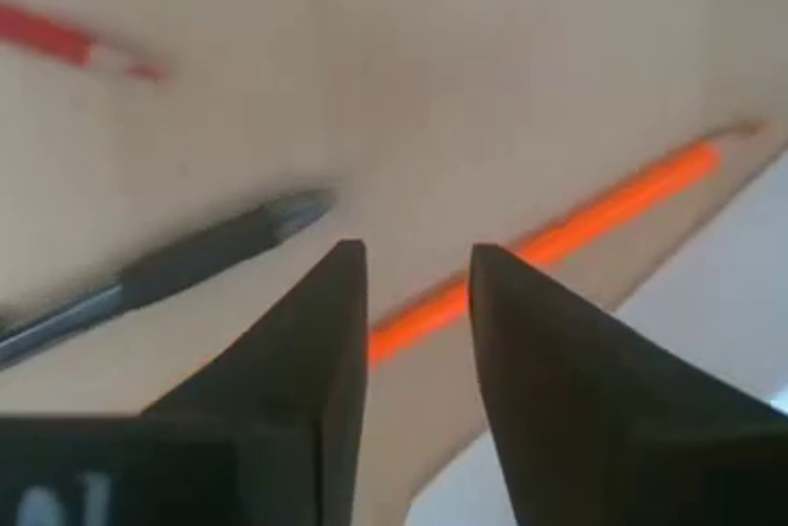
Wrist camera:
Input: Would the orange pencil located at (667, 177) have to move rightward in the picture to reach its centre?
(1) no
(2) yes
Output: 1
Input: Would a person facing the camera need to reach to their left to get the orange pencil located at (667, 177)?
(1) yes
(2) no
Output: 1
